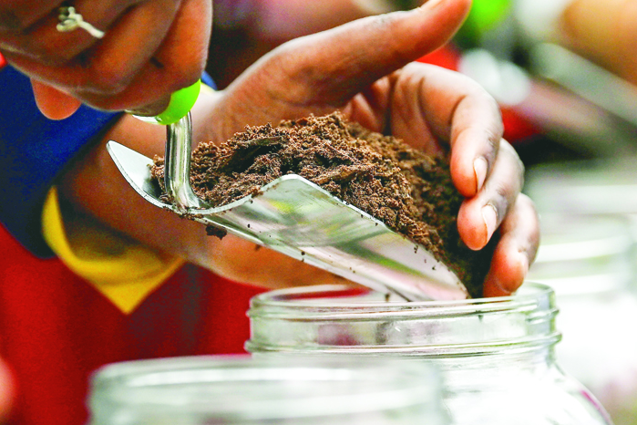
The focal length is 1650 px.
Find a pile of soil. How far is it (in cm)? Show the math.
Location: (350, 181)
Edge pixels: (201, 143), (491, 247)
Apparent span = √((491 - 201)² + (247 - 143)²) = 308 px
Actual span ≈ 9.4 cm
Depth = focal length · actual span / apparent span = 1650 · 9.4 / 308 = 50.4 cm
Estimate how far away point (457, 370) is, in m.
0.518
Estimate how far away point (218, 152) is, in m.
0.502
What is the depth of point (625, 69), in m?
1.131
